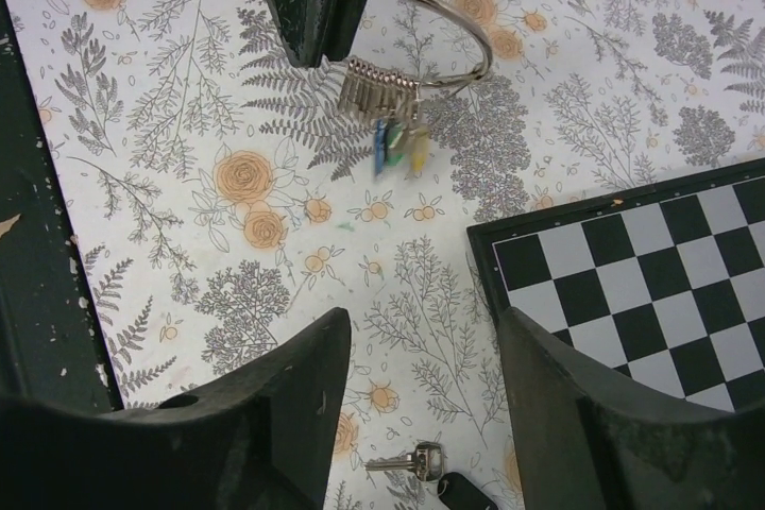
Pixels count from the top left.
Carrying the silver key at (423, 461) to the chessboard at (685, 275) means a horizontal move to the right in the frame.
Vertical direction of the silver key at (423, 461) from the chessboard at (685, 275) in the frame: down
